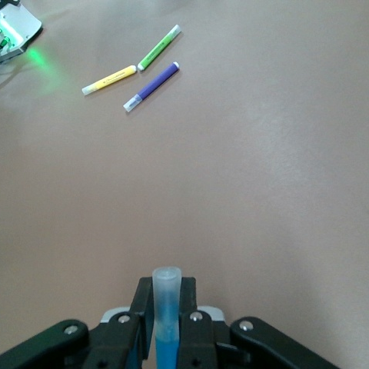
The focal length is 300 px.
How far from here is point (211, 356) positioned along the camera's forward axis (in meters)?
0.088

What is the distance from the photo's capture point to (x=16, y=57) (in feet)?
3.256

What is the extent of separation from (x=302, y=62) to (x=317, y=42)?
4.7cm

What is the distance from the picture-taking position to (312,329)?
0.266 meters

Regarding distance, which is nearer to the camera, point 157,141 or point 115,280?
point 115,280

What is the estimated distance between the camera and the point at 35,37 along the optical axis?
102.7 centimetres

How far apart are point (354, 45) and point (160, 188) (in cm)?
34.9

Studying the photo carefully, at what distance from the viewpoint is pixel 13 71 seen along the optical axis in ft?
3.062

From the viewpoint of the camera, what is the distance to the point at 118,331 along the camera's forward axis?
0.357ft

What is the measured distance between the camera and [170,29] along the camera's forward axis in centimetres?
66.9

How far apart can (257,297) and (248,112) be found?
0.857 ft

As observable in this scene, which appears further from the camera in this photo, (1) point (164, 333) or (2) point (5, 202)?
(2) point (5, 202)

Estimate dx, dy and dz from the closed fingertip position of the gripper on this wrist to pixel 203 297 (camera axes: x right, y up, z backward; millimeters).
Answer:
(30, -62, -157)

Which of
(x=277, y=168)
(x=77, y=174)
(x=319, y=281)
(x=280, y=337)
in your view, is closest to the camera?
(x=280, y=337)

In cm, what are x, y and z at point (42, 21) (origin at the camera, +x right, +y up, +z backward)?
(-52.4, 60.4, -109.6)

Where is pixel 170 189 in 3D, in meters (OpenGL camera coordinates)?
(-0.020, -0.007, -0.419)

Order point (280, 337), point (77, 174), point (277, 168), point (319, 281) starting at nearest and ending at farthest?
1. point (280, 337)
2. point (319, 281)
3. point (277, 168)
4. point (77, 174)

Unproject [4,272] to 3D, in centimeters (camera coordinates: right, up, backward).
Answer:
(-28.3, -13.8, -46.4)

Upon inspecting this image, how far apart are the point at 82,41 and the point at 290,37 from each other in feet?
1.966

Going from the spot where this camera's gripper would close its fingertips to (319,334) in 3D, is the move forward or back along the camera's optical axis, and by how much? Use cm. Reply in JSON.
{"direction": "forward", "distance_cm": 9.8}

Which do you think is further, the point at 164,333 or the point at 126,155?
the point at 126,155

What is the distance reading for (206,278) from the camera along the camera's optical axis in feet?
1.083

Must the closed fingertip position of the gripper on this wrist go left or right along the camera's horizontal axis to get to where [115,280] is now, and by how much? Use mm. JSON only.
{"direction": "left", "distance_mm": 78}

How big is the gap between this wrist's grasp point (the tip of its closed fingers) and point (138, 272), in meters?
0.216

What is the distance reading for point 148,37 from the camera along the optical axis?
690 mm

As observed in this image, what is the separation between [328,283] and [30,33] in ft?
3.747

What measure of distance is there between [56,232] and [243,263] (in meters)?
0.300
